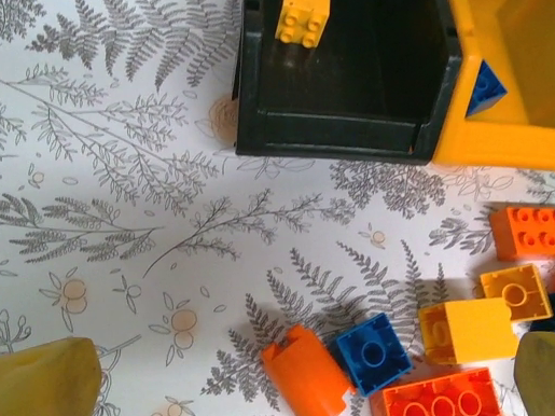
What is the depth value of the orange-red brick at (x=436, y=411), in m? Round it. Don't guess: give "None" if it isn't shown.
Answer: Roughly 0.22 meters.
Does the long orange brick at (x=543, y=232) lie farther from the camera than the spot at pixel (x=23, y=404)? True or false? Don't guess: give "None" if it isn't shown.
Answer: true
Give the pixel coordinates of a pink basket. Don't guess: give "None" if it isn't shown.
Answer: None
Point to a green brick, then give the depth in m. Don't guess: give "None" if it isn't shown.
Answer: None
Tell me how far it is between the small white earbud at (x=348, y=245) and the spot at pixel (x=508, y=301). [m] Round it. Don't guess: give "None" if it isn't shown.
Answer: None
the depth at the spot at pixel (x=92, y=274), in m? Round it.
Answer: Its depth is about 0.23 meters.
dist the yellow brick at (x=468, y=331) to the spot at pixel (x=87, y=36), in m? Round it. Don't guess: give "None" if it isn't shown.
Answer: Straight line: 0.29 meters.
